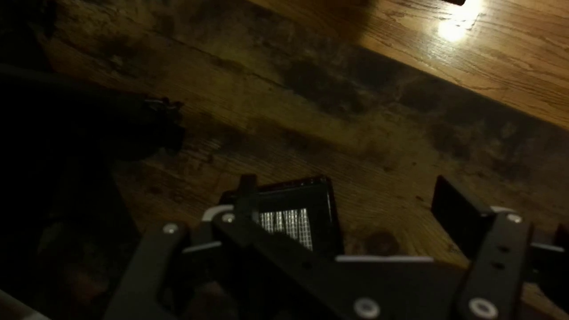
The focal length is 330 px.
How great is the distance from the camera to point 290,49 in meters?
0.26

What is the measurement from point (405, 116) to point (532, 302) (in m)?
0.18

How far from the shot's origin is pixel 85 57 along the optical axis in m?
0.29

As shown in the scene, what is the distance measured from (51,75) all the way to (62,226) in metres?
0.16

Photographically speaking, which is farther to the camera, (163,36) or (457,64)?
(457,64)

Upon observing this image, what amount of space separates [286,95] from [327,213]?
0.322 ft

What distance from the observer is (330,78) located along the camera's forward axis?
254mm

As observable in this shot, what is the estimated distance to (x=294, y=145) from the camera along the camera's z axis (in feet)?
0.86

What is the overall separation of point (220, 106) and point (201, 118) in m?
0.02

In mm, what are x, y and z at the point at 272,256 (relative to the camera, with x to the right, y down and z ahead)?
(-4, 26, 88)

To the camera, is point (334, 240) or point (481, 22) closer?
point (334, 240)

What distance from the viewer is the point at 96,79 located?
29.3 centimetres

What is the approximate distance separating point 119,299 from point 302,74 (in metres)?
0.21

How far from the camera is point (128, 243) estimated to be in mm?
293

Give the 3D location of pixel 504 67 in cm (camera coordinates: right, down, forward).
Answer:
(62.6, -26.8, 93.5)

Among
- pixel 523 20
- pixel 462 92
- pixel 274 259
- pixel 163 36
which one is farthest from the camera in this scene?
pixel 523 20

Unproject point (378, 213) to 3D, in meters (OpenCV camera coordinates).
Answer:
(0.072, 0.041, 0.255)

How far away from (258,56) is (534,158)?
8.65 inches

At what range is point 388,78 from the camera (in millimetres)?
246

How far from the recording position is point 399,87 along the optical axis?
24.4cm

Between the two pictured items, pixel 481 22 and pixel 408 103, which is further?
pixel 481 22

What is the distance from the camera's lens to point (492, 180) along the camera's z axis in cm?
23.9

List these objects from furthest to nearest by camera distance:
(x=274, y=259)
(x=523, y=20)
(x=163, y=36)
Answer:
(x=523, y=20) > (x=163, y=36) > (x=274, y=259)
